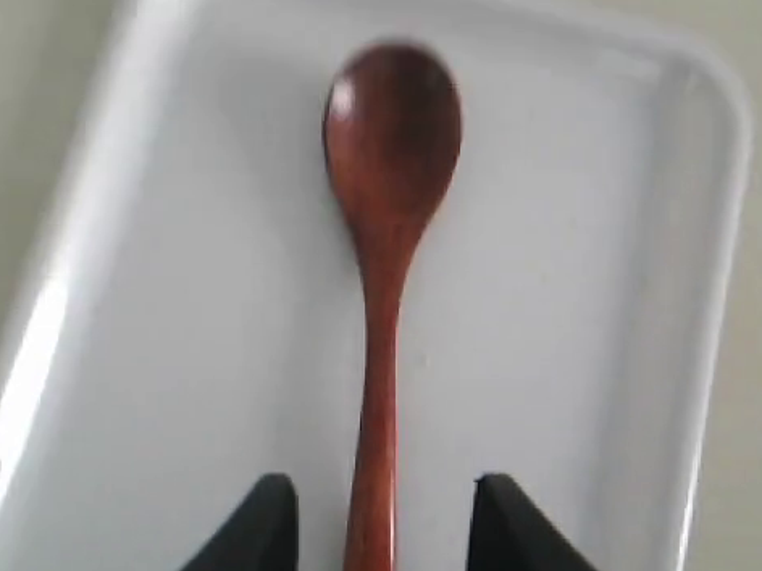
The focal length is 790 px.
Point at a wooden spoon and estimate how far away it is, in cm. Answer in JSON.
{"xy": [393, 104], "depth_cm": 23.6}
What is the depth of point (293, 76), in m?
0.255
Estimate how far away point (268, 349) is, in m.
0.238
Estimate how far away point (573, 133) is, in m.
0.257
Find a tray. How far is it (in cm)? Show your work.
Location: (178, 362)
Opposite edges: (7, 329), (701, 440)
Size in pixels = √((701 − 7)² + (440 − 329)²) = 703 px
Real size ≈ 20.5 cm
Depth = focal length × real size / size in pixels = 790 × 20.5 / 703 = 23.0 cm
